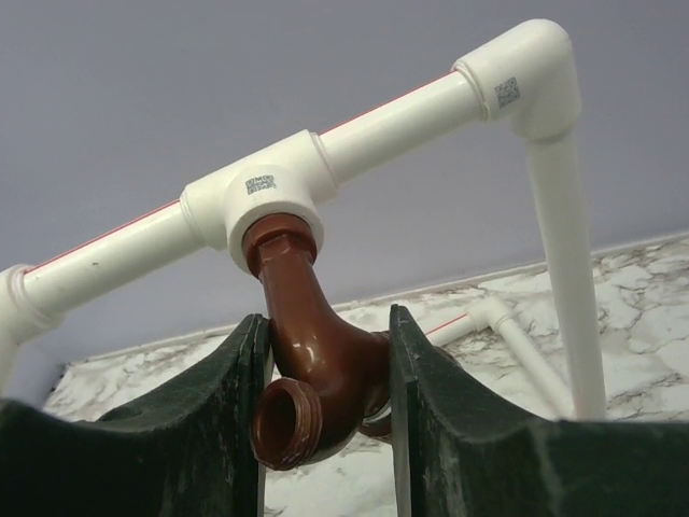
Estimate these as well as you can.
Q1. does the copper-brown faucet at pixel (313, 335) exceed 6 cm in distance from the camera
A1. yes

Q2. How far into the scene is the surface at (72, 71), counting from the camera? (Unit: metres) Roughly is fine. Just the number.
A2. 0.51

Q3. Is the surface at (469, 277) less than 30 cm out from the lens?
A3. no

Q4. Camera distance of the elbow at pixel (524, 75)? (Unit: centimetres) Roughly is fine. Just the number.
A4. 19

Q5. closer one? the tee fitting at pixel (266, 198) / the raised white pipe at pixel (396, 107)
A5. tee fitting

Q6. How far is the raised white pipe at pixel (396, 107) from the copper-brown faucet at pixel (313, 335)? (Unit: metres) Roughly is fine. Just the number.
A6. 0.11

